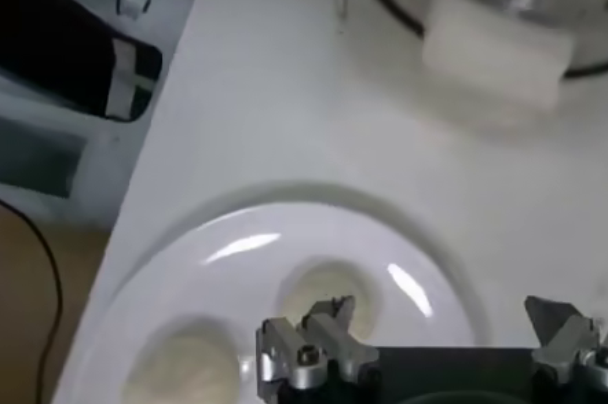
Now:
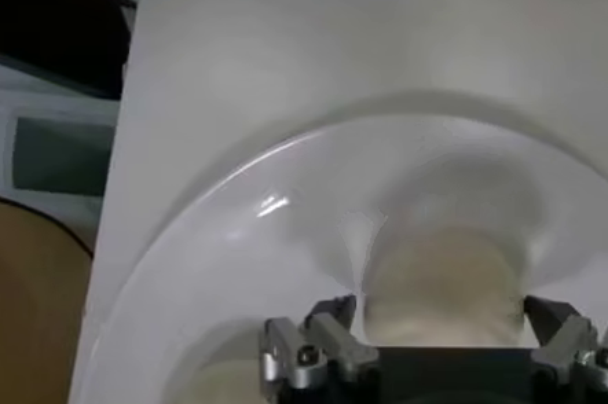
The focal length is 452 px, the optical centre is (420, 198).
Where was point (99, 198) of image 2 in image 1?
[56, 198]
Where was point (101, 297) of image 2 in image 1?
[101, 290]
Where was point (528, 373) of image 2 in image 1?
on the gripper
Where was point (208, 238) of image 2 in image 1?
[184, 262]
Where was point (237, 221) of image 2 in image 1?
[204, 254]
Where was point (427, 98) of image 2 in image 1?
[338, 191]
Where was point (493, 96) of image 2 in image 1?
[379, 196]
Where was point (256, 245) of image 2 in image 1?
[213, 270]
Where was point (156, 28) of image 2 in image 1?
[168, 118]
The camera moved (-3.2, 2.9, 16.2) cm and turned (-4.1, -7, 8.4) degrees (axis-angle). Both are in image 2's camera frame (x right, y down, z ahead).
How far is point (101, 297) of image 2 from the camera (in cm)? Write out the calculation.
In image 1: (101, 290)
Lens distortion: small
With the camera's turn undone = (101, 290) rotated by (4.1, 7, -8.4) degrees = (194, 289)
Disparity in x = 194 − 101 = 93 px
Pixels from centre = 194 − 420 = -226 px
Depth = (focal length × move right − pixels from centre × move ahead) ÷ disparity = (452 × (-3.2) − (-226) × 16.2) ÷ 93 = (-1446.4 − (-3661.2)) ÷ 93 = 2214.8 ÷ 93 = 23.8 cm
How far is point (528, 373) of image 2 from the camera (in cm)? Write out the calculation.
In image 1: it moves with the camera, so can't triangulate
Depth by eye ≈ 15.1 cm
